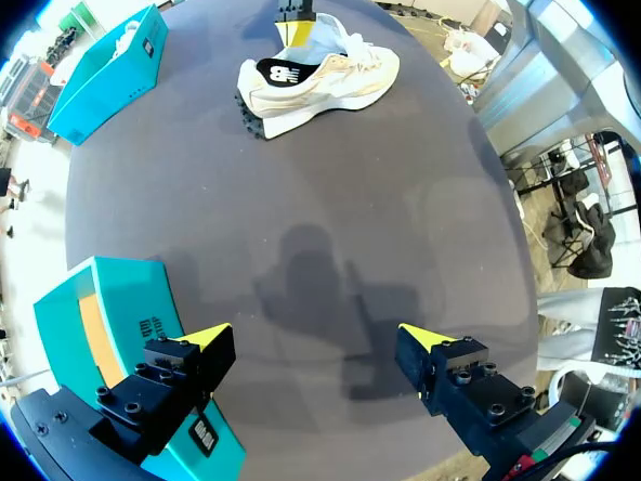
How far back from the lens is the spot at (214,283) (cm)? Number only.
29.2
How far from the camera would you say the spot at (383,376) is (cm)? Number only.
28.8
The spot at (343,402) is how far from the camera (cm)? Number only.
28.0
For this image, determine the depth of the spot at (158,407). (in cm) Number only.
3.6
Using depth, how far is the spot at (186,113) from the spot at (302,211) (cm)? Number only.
29.6
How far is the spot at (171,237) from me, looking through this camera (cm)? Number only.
29.6
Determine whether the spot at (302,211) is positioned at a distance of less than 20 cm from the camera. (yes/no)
no
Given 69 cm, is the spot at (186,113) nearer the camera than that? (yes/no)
yes
